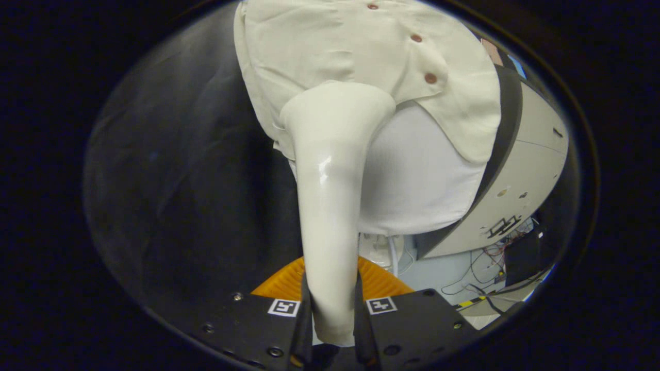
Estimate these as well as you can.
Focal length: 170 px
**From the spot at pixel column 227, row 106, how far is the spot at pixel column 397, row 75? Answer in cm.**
About 32.5 centimetres, straight-line.

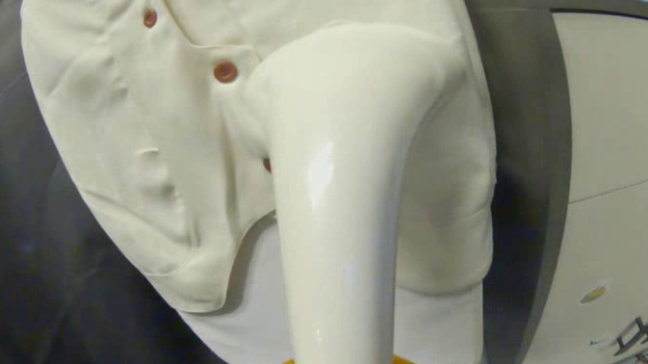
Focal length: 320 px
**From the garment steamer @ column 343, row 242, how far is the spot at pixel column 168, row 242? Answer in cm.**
About 22.8 centimetres, straight-line.

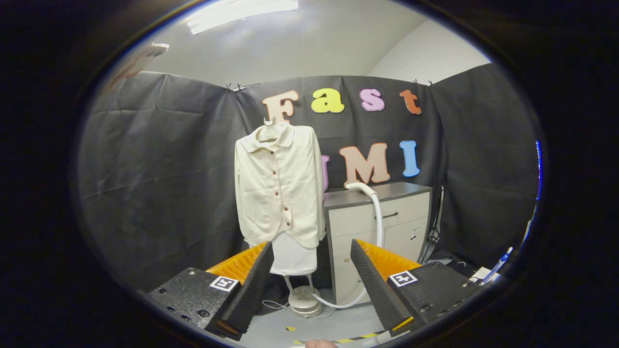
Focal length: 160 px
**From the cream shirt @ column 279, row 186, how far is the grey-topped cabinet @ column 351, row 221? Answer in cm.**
About 35.4 centimetres, straight-line.

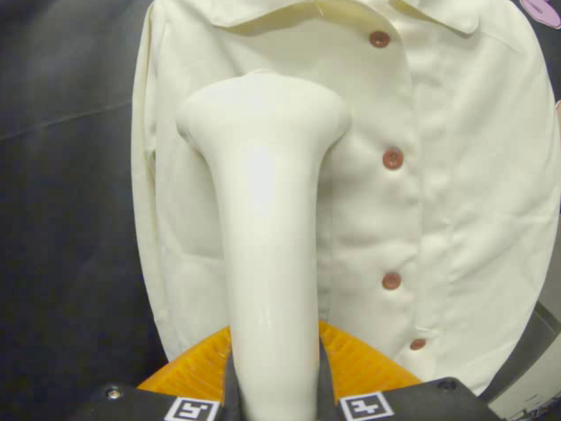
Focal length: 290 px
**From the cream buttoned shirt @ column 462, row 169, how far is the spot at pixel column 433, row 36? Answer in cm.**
About 11.6 centimetres, straight-line.

